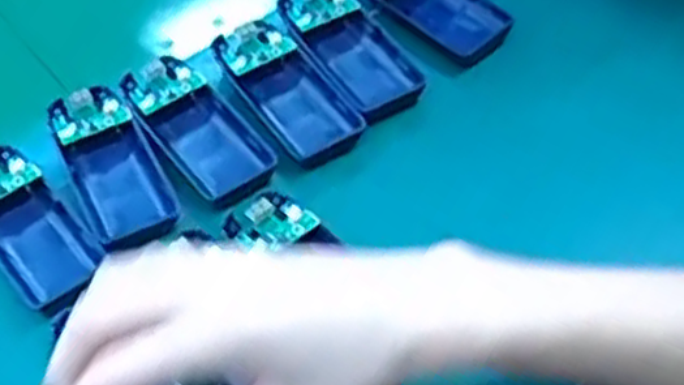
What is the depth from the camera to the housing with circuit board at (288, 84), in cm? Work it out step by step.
Edges: (233, 30), (340, 155)
Real size parallel to the image plane ≈ 9.1 cm
Size in pixels = sqrt((340 - 233)^2 + (155 - 30)^2) = 165 px
Focal length ≈ 940 px
Depth = focal length * real size / size in pixels = 940 * 9.1 / 165 = 51.8 cm
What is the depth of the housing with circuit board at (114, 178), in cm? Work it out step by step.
Edges: (83, 88), (146, 243)
Real size parallel to the image plane ≈ 8.9 cm
Size in pixels = sqrt((146 - 83)^2 + (243 - 88)^2) = 167 px
Depth = focal length * real size / size in pixels = 940 * 8.9 / 167 = 50.1 cm
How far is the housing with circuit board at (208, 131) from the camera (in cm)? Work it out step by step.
Edges: (128, 73), (248, 195)
Real size parallel to the image plane ≈ 9.2 cm
Size in pixels = sqrt((248 - 128)^2 + (195 - 73)^2) = 171 px
Depth = focal length * real size / size in pixels = 940 * 9.2 / 171 = 50.6 cm
